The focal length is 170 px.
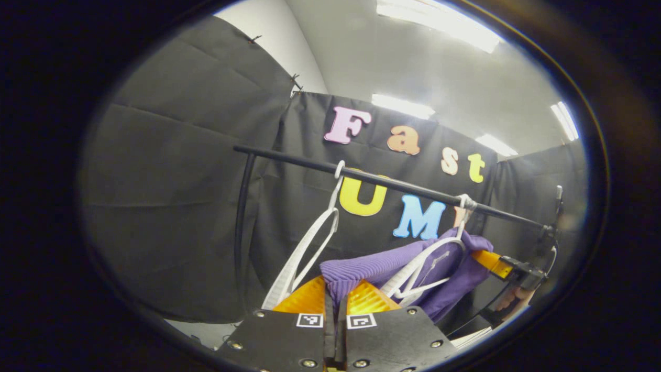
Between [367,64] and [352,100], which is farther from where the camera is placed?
[367,64]

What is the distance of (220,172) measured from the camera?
0.76 metres

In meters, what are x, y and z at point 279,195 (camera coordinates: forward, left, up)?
(1.006, 0.314, -0.068)

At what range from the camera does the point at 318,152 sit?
3.708 feet

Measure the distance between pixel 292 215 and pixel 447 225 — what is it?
1035mm

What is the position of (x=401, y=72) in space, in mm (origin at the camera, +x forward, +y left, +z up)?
(1807, -1075, 1960)

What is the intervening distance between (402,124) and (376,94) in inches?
83.54

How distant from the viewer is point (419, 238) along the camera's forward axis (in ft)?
3.05

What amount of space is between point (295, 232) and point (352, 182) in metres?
0.50

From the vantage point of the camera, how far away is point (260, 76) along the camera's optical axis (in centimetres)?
81.6

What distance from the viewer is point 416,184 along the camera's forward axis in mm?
1043

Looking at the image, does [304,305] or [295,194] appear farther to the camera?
[295,194]

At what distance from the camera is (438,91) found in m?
1.85

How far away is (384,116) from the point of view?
1.15 metres

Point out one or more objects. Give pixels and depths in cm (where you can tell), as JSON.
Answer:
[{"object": "purple sweater", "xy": [363, 269], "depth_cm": 11.7}, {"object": "empty hanger", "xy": [305, 248]}]

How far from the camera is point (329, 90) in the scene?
2.98 m

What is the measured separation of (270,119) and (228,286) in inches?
51.87

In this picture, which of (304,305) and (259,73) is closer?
(304,305)
